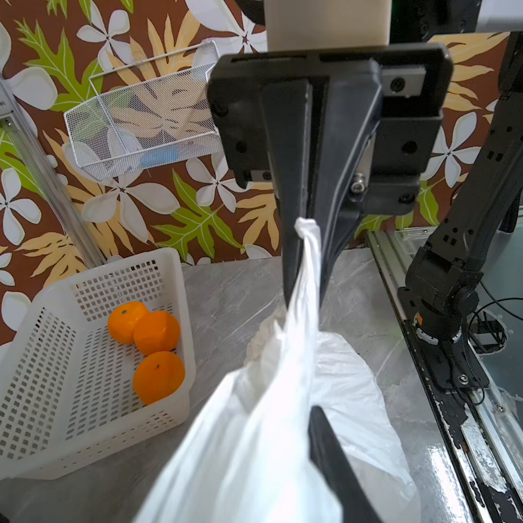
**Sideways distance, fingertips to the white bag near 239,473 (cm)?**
left: 0.9

